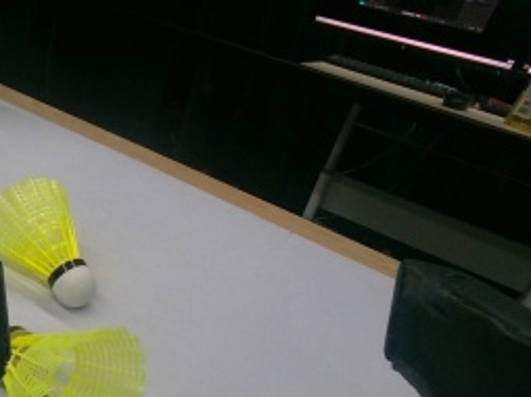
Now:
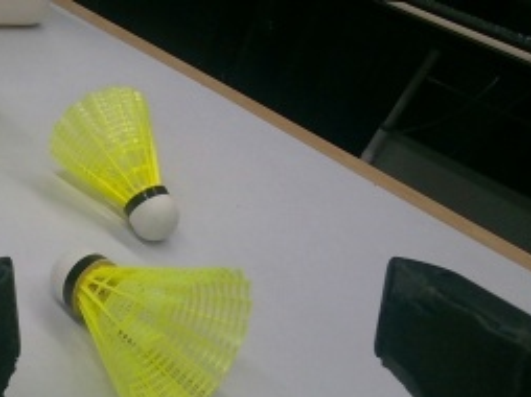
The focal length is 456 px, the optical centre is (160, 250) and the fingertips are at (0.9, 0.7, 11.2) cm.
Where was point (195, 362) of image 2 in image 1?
out of view
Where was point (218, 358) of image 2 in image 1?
out of view
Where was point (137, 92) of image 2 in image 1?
[53, 180]
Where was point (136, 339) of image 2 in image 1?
[53, 396]
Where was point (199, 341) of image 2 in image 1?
[108, 392]
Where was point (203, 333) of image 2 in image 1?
[111, 384]
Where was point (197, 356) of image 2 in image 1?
out of view
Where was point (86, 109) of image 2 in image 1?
[7, 200]
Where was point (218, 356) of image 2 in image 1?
out of view
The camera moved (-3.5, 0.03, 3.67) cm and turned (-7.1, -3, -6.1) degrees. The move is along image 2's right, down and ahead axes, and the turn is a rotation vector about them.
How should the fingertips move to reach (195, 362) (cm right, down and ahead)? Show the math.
Match in image 1: out of view, so can't triangulate
Depth by eye ≈ 18.6 cm
Right of the camera = (x − centre x) × depth / focal length = (195 − 160) × 18.6 / 456 = 1.4 cm
Down from the camera = (y − centre y) × depth / focal length = (362 − 250) × 18.6 / 456 = 4.6 cm
From the fingertips = (right, down, depth) − fingertips = (1.4, 4.6, 18.6) − (0.9, 0.7, 11.2) = (0.5, 3.9, 7.4) cm
Between the fingers? no
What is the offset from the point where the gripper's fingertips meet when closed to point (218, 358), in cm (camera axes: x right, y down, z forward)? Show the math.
Match in image 1: out of view, so can't triangulate
Depth by eye ≈ 18.6 cm
Right of the camera = (x − centre x) × depth / focal length = (218 − 160) × 18.6 / 456 = 2.4 cm
Down from the camera = (y − centre y) × depth / focal length = (358 − 250) × 18.6 / 456 = 4.4 cm
From the fingertips = (right, down, depth) − fingertips = (2.4, 4.4, 18.6) − (0.9, 0.7, 11.2) = (1.5, 3.7, 7.4) cm
Between the fingers? no
